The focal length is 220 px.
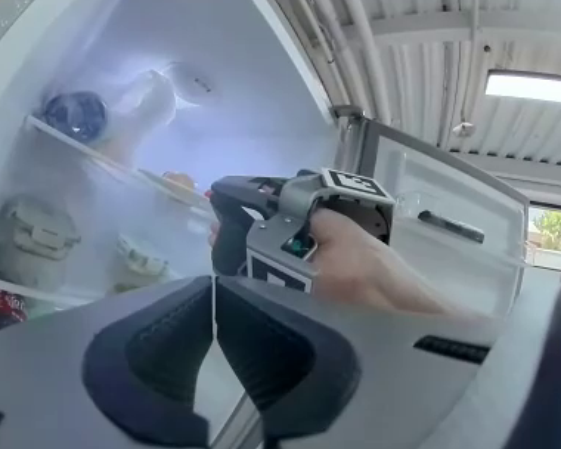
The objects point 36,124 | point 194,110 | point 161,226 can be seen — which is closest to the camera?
point 36,124

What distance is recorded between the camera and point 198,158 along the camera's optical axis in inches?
22.86

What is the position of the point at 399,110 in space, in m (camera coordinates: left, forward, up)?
(-1.357, 2.190, 1.152)

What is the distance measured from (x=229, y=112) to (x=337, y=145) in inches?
9.07

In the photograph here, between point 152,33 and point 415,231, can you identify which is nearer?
point 152,33

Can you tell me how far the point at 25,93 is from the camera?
0.087m

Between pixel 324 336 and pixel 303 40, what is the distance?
5.729ft

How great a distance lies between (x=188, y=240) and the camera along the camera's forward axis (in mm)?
521

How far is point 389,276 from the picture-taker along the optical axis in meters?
0.168

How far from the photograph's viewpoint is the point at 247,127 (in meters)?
0.465

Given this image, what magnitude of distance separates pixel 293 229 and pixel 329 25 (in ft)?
5.291

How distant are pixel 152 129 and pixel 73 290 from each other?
0.470 meters

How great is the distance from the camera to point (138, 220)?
1.776 ft

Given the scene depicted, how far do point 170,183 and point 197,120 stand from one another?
0.898 ft

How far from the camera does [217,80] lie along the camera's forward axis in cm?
31.1

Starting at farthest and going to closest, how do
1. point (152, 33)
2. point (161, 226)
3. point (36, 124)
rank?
point (161, 226), point (152, 33), point (36, 124)

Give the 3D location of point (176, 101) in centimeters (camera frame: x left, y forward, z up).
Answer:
(21.2, 38.1, 25.6)

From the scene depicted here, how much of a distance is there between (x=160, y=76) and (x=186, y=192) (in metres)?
0.218

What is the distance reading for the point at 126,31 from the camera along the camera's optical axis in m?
0.206

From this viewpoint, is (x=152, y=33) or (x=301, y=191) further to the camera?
(x=152, y=33)

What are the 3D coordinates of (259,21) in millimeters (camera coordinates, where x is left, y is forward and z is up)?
(11, 194, 234)

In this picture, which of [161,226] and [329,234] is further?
[161,226]

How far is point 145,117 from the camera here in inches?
12.36
